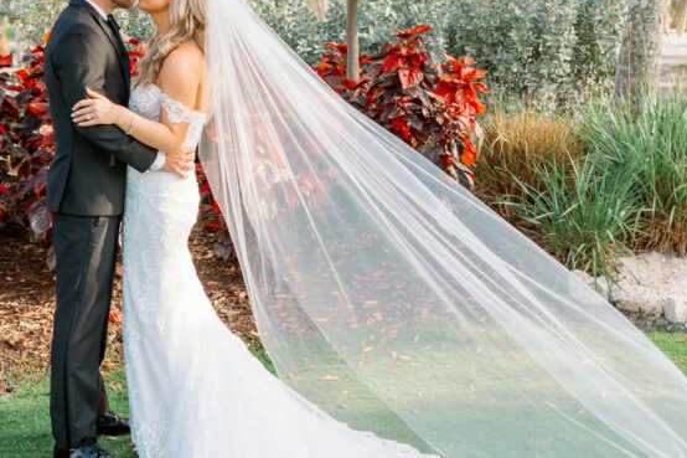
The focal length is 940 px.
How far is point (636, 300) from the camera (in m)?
6.043
